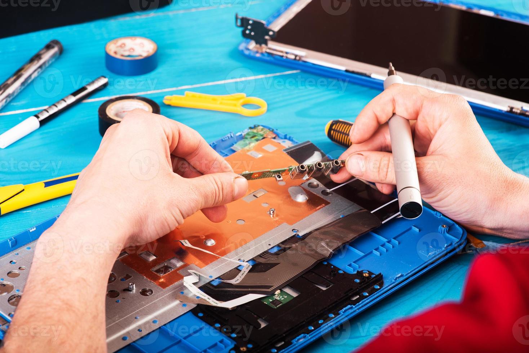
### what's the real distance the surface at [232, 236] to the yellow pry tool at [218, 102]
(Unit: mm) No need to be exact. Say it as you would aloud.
Two hundred eleven millimetres

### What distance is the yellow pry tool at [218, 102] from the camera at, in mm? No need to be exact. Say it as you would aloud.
Eight hundred twenty millimetres

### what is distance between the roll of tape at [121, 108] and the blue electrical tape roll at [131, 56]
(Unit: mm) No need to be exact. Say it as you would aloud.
One hundred eleven millimetres

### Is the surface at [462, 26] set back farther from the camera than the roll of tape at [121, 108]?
Yep

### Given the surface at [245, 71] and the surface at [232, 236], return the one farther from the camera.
The surface at [245, 71]

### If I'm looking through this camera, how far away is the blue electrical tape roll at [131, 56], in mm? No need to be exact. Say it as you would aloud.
Eight hundred sixty-one millimetres

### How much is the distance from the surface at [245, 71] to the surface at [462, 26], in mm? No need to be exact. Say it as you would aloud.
Two hundred forty-two millimetres

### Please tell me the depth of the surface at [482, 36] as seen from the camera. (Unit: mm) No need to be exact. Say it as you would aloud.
Eight hundred ninety-three millimetres

